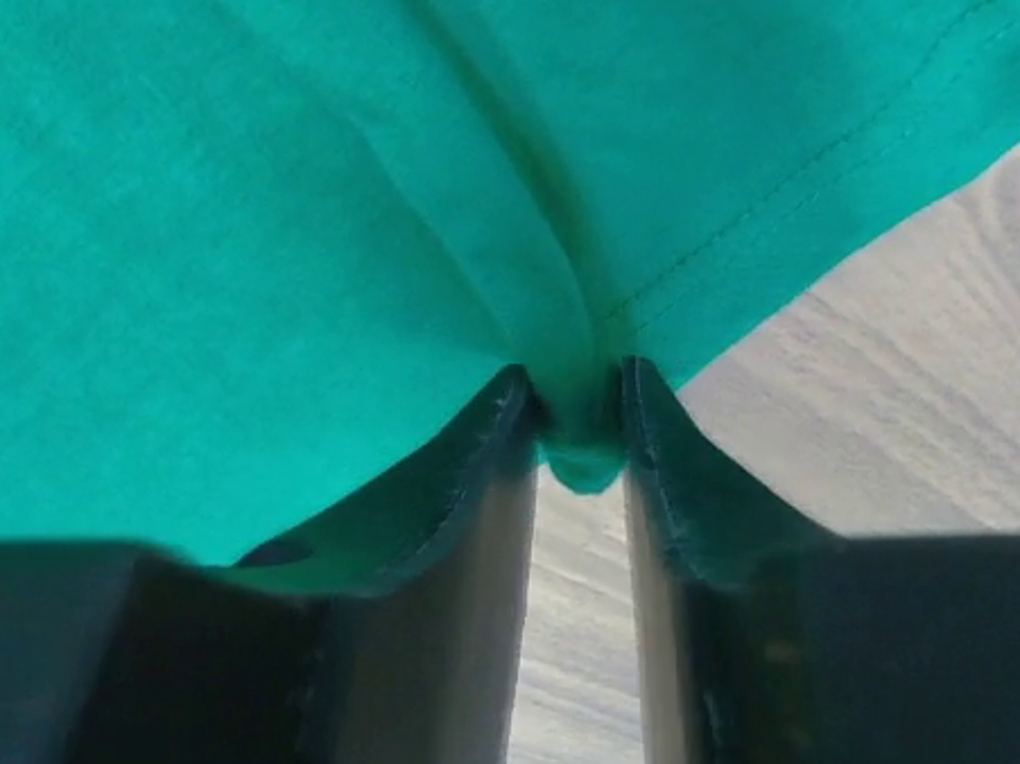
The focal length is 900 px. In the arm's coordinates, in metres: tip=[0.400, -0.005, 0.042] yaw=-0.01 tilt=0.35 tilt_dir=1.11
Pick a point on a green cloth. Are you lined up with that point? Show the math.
Green cloth: at (349, 62)
Where the gripper would land: (573, 357)
Offset right in the picture: about -0.030 m
Offset up in the picture: about 0.054 m
Picture right, in the arm's axes = (cos(yaw), sin(yaw)) = (cos(-0.01), sin(-0.01)) = (1.000, -0.010)
Picture up, in the arm's axes = (-sin(yaw), cos(yaw)) = (0.010, 1.000)
Move = offset right * picture right + offset up * picture up = -0.030 * (1.000, -0.010) + 0.054 * (0.010, 1.000) = (-0.029, 0.054) m
New position = tip + move = (0.400, -0.005) + (-0.029, 0.054) = (0.371, 0.049) m
Distance to move = sqrt((-0.029)^2 + 0.054^2) = 0.061 m
Lined up (within 0.02 m)? 0.061 >= 0.02, so no
